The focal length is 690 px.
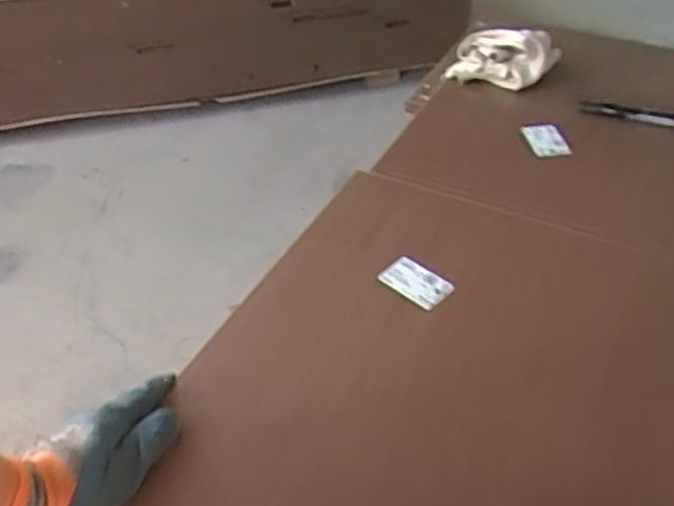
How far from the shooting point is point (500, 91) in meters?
0.95

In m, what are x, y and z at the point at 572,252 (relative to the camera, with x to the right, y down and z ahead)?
(0.236, -0.001, 0.692)

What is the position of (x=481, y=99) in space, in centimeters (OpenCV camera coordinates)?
(19.6, -20.9, 94.1)

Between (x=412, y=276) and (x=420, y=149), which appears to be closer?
(x=412, y=276)

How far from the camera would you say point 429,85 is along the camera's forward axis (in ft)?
3.30

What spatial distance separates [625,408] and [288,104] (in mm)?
2054

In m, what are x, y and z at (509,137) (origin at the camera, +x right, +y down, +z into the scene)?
(0.219, -0.147, 0.879)

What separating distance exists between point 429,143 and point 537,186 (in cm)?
14.0

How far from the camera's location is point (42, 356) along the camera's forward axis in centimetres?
170.1

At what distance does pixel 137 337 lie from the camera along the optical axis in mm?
1686

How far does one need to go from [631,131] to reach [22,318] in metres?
1.52

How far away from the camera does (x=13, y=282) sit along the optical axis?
6.083ft

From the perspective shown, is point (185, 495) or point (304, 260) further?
point (304, 260)

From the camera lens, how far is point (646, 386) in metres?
0.57

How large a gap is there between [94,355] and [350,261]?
3.856 feet

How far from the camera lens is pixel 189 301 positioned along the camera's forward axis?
183.3cm

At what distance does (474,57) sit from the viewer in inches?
37.72

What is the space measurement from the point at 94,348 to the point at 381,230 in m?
1.18

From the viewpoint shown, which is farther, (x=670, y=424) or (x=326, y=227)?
(x=326, y=227)

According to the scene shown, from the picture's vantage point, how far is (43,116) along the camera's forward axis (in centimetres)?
242.4

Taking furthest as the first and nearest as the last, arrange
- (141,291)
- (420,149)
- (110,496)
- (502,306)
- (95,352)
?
(141,291), (95,352), (420,149), (502,306), (110,496)

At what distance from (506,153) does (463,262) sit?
0.765ft

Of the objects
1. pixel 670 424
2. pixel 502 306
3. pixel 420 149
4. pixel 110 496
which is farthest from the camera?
pixel 420 149
